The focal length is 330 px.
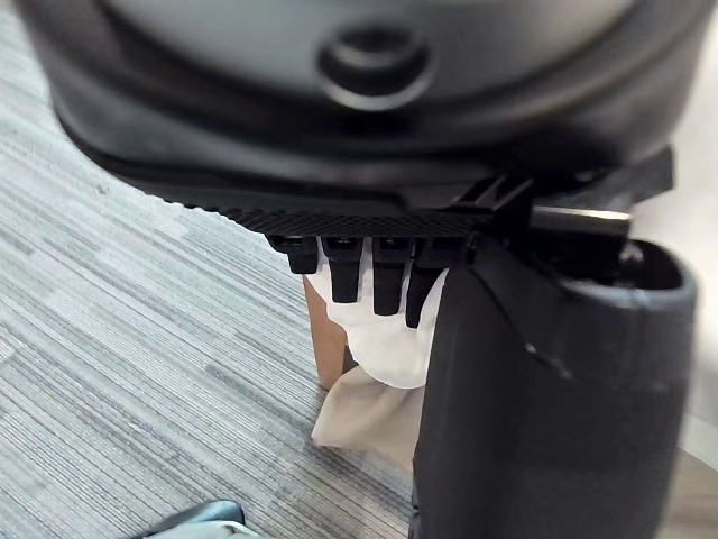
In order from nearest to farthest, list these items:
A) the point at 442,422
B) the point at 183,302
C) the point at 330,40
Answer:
the point at 330,40 < the point at 442,422 < the point at 183,302

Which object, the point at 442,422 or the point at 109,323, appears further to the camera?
the point at 109,323

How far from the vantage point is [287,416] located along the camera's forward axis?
669mm

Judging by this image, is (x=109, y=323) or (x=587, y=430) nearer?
(x=587, y=430)

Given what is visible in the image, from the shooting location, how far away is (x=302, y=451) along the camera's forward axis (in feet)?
2.115

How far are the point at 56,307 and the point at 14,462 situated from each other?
1.044 ft

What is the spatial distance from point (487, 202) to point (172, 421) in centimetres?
76.8

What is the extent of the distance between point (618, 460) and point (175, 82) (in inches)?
2.89

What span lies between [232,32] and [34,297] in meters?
1.035

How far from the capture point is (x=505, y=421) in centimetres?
4.9

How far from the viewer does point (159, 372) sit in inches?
27.05

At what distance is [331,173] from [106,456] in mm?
806

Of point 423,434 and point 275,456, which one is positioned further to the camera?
point 275,456

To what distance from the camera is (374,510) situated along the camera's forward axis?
61.1 centimetres

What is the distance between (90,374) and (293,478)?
46.5 centimetres

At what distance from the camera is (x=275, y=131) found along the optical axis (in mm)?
48

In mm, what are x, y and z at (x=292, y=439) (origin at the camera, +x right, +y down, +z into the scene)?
(-159, 297, 652)

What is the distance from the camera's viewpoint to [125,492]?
584 millimetres

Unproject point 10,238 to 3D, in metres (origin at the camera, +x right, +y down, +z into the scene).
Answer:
(-0.907, -0.122, 0.813)

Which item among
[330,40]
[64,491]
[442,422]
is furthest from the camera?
[64,491]

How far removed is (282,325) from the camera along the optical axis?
753mm

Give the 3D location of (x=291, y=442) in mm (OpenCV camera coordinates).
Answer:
(-161, 302, 649)

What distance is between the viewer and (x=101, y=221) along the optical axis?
2.785ft
